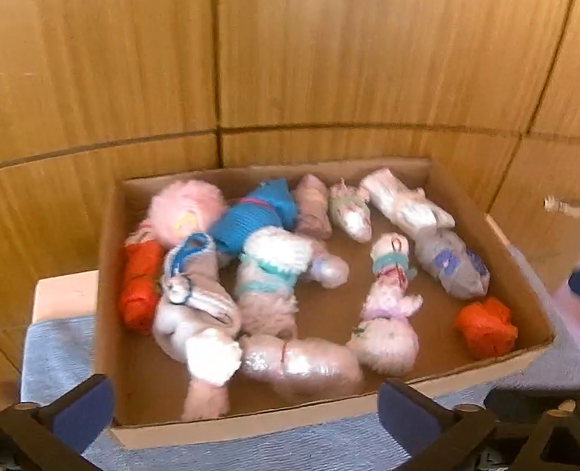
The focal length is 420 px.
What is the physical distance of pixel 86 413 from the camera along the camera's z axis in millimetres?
101

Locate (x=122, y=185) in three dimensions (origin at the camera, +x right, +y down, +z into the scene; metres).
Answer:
(-0.147, -0.048, 0.352)

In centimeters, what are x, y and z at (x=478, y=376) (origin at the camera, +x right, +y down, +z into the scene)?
(13.6, 9.6, 26.5)

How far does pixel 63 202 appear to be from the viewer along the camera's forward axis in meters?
0.346

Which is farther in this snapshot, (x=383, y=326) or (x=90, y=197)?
(x=90, y=197)

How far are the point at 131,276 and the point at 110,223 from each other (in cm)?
5.1

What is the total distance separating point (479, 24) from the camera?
12.25 inches

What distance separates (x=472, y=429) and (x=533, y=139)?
0.447 metres

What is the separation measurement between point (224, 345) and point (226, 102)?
0.192 m

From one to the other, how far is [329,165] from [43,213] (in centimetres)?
27.3

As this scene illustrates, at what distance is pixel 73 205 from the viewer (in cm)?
35.3

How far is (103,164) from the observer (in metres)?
0.334

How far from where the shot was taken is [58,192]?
0.338m

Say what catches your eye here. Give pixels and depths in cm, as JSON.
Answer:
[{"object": "blue towel", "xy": [227, 466], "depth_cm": 23.3}, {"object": "small white table", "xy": [62, 295], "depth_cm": 31.6}, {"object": "shallow cardboard box", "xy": [250, 424], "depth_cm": 22.6}]

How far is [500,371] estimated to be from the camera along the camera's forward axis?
0.272m

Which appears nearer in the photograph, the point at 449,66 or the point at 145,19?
the point at 145,19

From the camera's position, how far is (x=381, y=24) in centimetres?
30.2

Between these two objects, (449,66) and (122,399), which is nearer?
(122,399)
